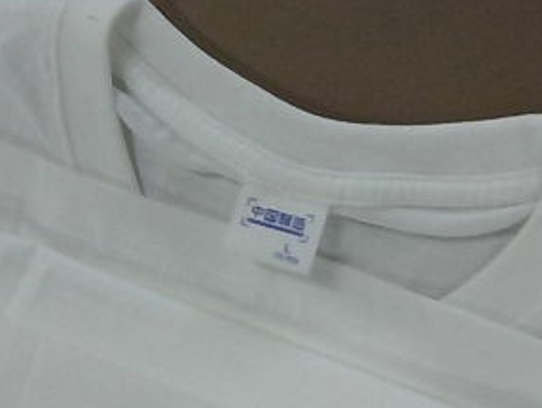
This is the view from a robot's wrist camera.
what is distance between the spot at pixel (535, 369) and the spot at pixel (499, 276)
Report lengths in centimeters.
Best guess: 3.2 centimeters.
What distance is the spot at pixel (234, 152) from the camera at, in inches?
Depth: 11.8 inches.
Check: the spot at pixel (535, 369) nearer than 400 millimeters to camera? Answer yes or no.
yes
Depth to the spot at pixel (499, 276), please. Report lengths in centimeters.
Roughly 28.3 centimeters.
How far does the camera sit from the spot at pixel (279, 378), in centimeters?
Maybe 31.4 centimeters.
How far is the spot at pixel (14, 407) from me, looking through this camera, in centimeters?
34.4 centimeters from the camera.
